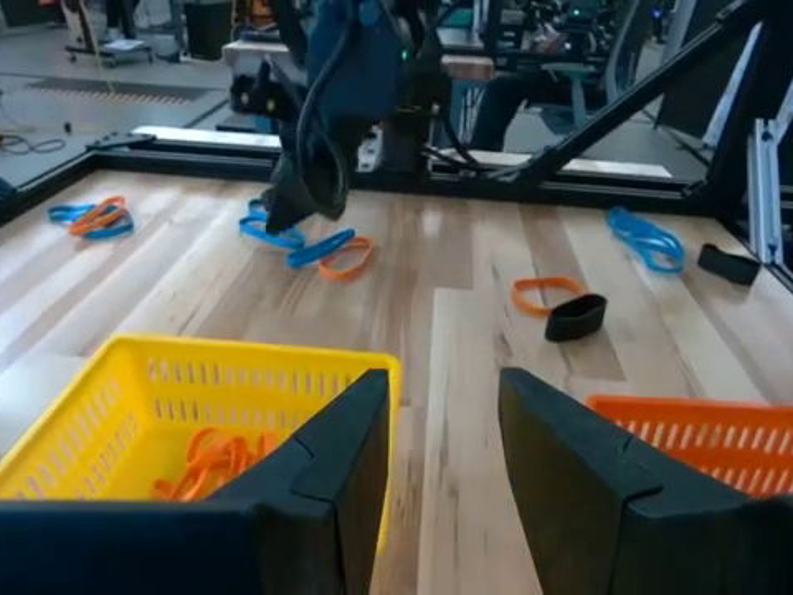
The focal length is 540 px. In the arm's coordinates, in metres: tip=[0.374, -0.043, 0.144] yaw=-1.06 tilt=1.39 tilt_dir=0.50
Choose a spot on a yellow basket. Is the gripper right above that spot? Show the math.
Yellow basket: pixel (161, 387)
Going straight down, the gripper lands: below the image
Offset right in the image ≈ -0.134 m
Offset up in the image ≈ 0.137 m
Image right, in the arm's axes = (cos(yaw), sin(yaw)) = (cos(-1.06), sin(-1.06)) = (0.489, -0.872)
Image up, in the arm's axes = (-sin(yaw), cos(yaw)) = (0.872, 0.489)
Move = offset right · image right + offset up · image up = -0.134 · (0.489, -0.872) + 0.137 · (0.872, 0.489) = (0.054, 0.184) m
Goal = tip + move = (0.374, -0.043) + (0.054, 0.184) = (0.428, 0.141) m
Distance to move = √(0.054² + 0.184²) = 0.192 m
Lined up (within 0.02 m)? 0.192 ≥ 0.02, so no
